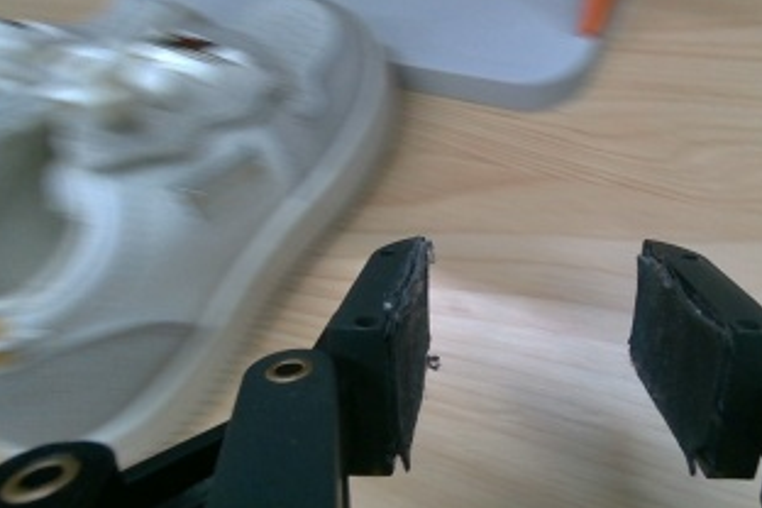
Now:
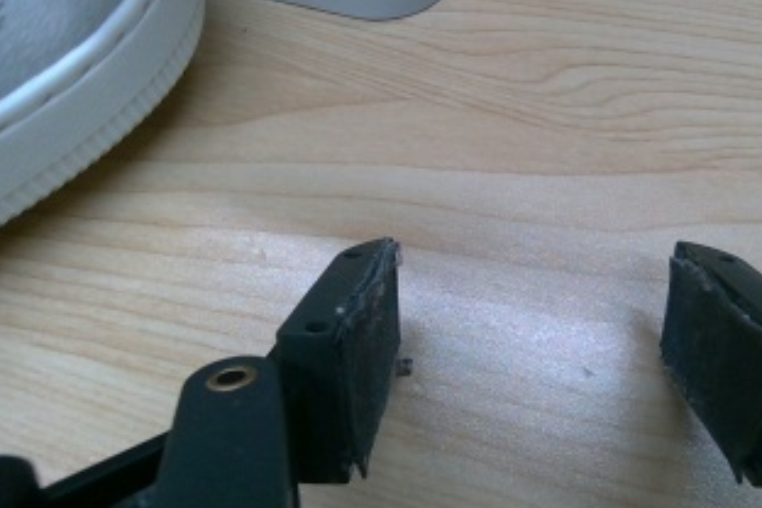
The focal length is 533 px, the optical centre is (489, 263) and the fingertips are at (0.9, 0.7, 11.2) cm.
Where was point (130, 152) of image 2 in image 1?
[344, 225]
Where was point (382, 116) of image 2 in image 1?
[543, 193]
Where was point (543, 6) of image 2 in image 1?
[672, 91]
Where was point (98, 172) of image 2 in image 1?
[326, 242]
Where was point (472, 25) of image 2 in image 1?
[611, 111]
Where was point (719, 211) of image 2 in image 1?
out of view
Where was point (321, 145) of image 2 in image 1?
[496, 219]
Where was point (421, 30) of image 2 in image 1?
[569, 118]
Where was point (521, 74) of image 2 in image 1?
[656, 153]
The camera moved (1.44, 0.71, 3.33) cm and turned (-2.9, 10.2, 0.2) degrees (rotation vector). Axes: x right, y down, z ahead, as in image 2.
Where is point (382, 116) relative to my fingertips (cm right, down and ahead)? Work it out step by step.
In image 1: (543, 193)
Lens distortion: small
Without the rotation = (543, 193) rotated by (2.9, -10.2, -0.2) degrees = (448, 165)
Parallax in x = 448 - 382 = 66 px
Pixels from centre = 448 - 489 = -41 px
Depth = (focal length · move right - pixels from centre · move ahead) / parallax = (533 · 1.44 - (-41) · 3.33) / 66 = (767.52 - (-136.53)) / 66 = 904.05 / 66 = 13.7 cm
Right of the camera = (x - centre x) · depth / focal length = (382 - 489) · 13.7 / 533 = -2.8 cm
Down from the camera = (y - centre y) · depth / focal length = (116 - 263) · 13.7 / 533 = -3.8 cm
Offset = (right, down, depth) - fingertips = (-2.8, -3.8, 13.7) - (0.9, 0.7, 11.2) = (-3.7, -4.5, 2.5) cm
Is that point where the fingertips would close? no
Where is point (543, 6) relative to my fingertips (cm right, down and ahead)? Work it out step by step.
In image 1: (672, 91)
Lens distortion: small
Without the rotation = (672, 91) rotated by (2.9, -10.2, -0.2) degrees = (573, 68)
Parallax in y = 68 - 6 = 62 px
Pixels from centre = 68 - 263 = -195 px
Depth = (focal length · move down - pixels from centre · move ahead) / parallax = (533 · 0.71 - (-195) · 3.33) / 62 = (378.43 - (-649.35)) / 62 = 1027.78 / 62 = 16.6 cm
Right of the camera = (x - centre x) · depth / focal length = (543 - 489) · 16.6 / 533 = 1.7 cm
Down from the camera = (y - centre y) · depth / focal length = (6 - 263) · 16.6 / 533 = -8.0 cm
Offset = (right, down, depth) - fingertips = (1.7, -8.0, 16.6) - (0.9, 0.7, 11.2) = (0.8, -8.7, 5.4) cm
Is that point where the fingertips would close? no
